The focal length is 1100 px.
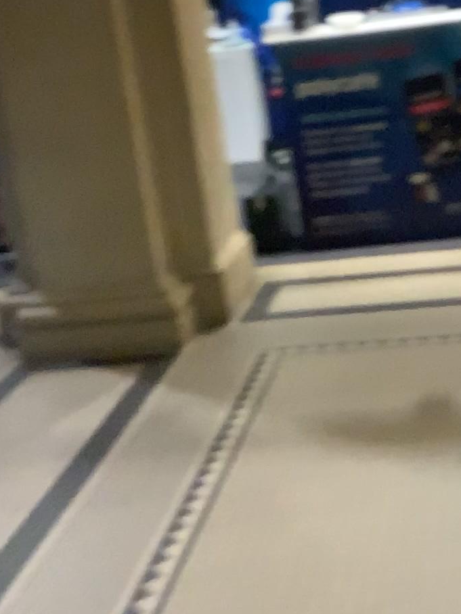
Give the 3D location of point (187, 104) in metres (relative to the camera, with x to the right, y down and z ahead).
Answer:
(-0.18, -0.85, 4.57)

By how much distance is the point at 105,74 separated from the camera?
4.43 metres

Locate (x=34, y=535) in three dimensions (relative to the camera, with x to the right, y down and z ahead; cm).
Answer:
(-54, 63, 317)

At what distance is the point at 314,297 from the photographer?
472cm

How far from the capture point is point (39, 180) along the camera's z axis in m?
4.46

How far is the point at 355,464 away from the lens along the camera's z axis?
3.27 m

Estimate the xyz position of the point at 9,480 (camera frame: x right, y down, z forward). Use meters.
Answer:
(-0.68, 0.54, 3.55)

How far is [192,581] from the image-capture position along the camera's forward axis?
2813mm

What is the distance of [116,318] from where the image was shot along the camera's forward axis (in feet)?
15.2

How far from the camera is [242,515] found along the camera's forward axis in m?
3.09

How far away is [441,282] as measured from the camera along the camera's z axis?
4611 mm

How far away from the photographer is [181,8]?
4473 millimetres

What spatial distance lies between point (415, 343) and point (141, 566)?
1.62 m
